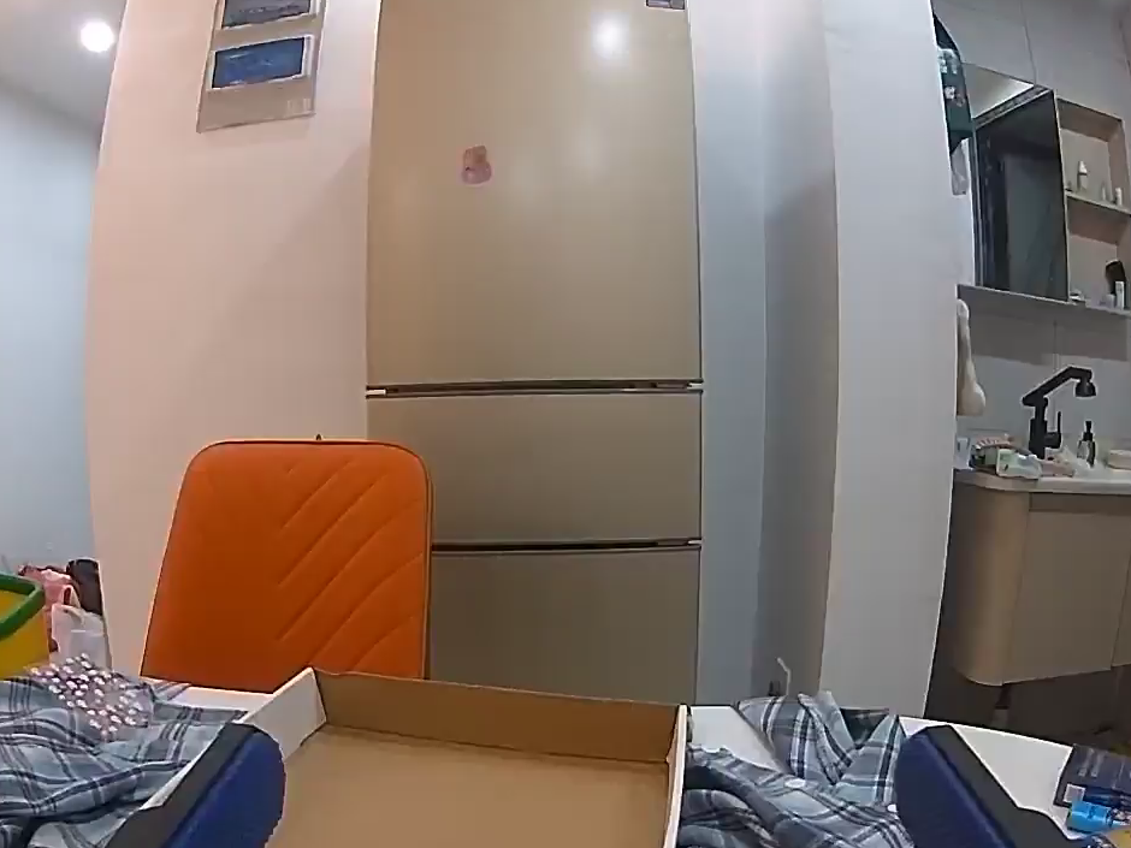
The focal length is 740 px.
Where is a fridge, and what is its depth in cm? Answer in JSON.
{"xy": [533, 146], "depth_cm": 104.3}
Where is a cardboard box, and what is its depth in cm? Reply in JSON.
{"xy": [520, 819], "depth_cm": 36.7}
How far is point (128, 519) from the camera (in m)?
1.621
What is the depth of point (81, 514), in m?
2.896
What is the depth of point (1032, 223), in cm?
150.8
